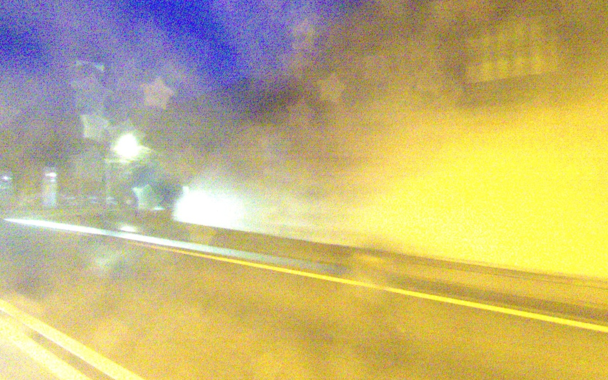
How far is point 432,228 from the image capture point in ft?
23.0

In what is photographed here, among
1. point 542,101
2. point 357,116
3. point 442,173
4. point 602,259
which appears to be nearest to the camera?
point 602,259

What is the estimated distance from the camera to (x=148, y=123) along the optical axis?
51.1m

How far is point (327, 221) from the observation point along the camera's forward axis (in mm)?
8708

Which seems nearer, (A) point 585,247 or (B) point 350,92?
(A) point 585,247

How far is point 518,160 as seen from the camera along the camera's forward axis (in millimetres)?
6178

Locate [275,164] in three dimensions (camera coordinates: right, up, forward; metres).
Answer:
(-0.66, 0.59, 10.00)

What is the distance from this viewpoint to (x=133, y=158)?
4495cm

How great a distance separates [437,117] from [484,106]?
0.77 m

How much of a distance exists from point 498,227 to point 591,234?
3.75ft

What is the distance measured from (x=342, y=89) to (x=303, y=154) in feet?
5.59

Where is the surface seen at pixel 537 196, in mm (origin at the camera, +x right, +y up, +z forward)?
(3218, -89, 5967)

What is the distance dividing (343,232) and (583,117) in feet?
14.2

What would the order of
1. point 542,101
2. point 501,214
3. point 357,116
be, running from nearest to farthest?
point 542,101 < point 501,214 < point 357,116

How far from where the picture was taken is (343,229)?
8390 mm

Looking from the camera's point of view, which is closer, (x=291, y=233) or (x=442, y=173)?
(x=442, y=173)

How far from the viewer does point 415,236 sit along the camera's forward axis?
286 inches

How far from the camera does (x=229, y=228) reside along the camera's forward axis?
11078mm

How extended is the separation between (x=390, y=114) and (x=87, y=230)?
29.0 ft

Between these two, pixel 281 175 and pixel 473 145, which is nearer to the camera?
pixel 473 145

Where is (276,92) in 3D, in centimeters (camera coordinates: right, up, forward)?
(-64, 217, 979)

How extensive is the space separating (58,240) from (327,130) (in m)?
7.02

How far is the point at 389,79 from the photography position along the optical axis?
7.57 m
